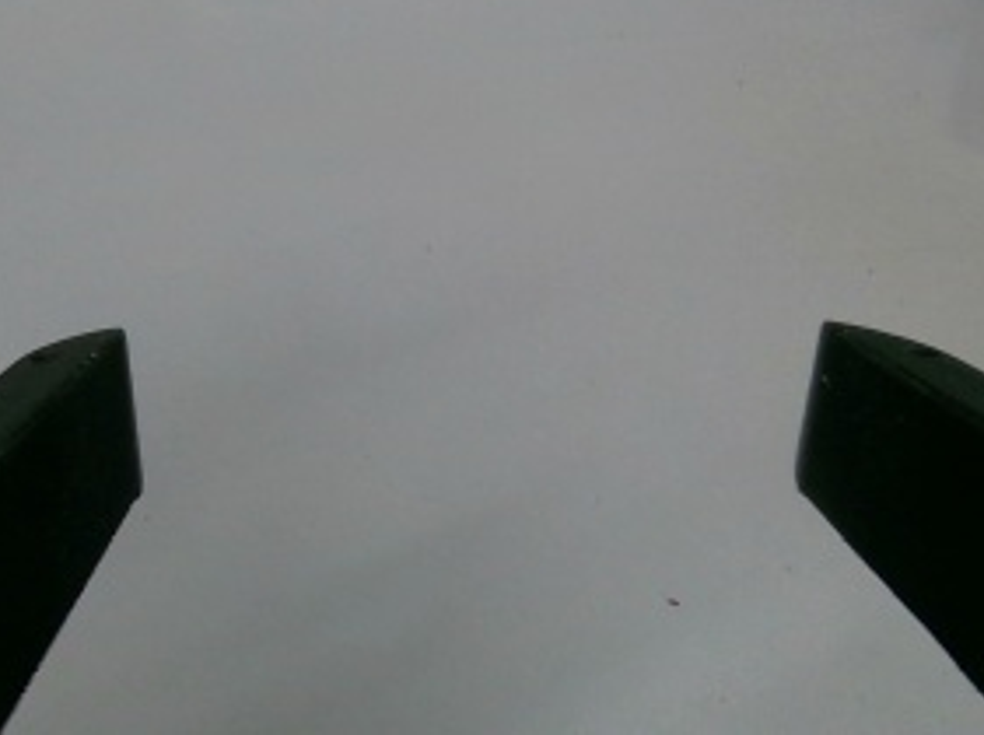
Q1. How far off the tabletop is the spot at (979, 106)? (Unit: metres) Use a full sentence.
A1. The spot at (979, 106) is 0.000 meters above the tabletop.

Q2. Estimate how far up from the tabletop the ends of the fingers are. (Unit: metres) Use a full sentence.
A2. The fingertips are 0.068 meters off the tabletop.

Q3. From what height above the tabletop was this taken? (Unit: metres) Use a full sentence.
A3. The camera is 0.154 meters above the tabletop.

